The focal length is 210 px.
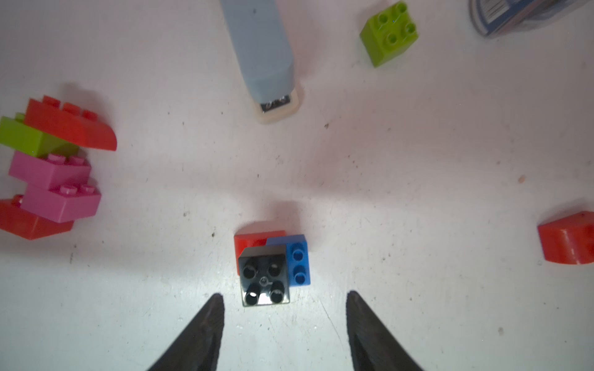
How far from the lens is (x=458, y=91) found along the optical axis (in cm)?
19.3

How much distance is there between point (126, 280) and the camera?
194 mm

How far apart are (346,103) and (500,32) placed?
146 mm

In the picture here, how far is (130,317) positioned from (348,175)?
0.239m

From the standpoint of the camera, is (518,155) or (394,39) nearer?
(394,39)

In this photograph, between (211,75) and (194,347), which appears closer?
(194,347)

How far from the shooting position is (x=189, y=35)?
18.7 cm

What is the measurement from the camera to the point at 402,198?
0.195 m

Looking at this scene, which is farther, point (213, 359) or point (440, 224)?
point (440, 224)

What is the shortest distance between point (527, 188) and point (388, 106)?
15.2 cm

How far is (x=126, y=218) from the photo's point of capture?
19.2cm

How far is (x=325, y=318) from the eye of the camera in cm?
19.9

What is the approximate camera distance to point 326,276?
197mm

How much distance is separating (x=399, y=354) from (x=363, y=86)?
188 millimetres

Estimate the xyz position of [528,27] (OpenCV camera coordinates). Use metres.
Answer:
(0.217, -0.132, 0.187)

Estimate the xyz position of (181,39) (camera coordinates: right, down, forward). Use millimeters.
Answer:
(-95, -122, 187)

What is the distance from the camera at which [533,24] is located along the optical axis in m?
0.179

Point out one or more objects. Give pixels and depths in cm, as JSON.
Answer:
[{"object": "black brick", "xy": [264, 277], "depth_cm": 13.9}]
